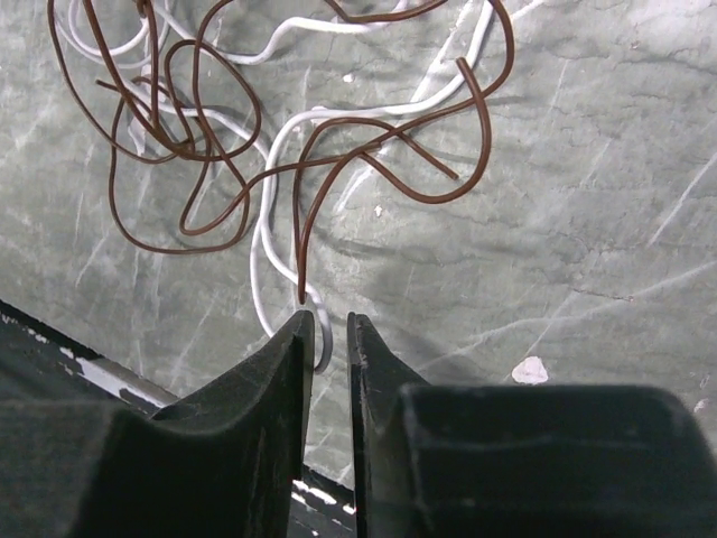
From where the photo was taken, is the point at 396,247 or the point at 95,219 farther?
the point at 95,219

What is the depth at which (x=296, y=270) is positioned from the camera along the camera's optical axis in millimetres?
180

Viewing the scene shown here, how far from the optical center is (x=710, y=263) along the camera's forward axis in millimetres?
124

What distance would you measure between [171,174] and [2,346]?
0.581 feet

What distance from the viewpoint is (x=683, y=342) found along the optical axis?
130 millimetres

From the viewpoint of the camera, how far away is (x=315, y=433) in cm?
19.0

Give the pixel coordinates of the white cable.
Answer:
(254, 262)

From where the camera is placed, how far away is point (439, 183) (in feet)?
0.49

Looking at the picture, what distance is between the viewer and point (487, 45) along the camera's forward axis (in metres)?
0.14

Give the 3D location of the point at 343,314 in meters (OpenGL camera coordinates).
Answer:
(-0.006, -0.016, -0.174)

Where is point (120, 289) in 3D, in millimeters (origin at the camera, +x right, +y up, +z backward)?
(-112, -10, -225)

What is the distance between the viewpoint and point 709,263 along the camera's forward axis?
0.407ft

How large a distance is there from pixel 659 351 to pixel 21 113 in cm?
28.4

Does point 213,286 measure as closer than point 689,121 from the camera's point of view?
No

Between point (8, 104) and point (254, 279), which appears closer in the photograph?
point (254, 279)

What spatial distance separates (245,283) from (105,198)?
0.08 m

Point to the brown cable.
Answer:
[303, 247]

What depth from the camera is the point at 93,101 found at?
0.685 feet

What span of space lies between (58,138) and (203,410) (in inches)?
8.03
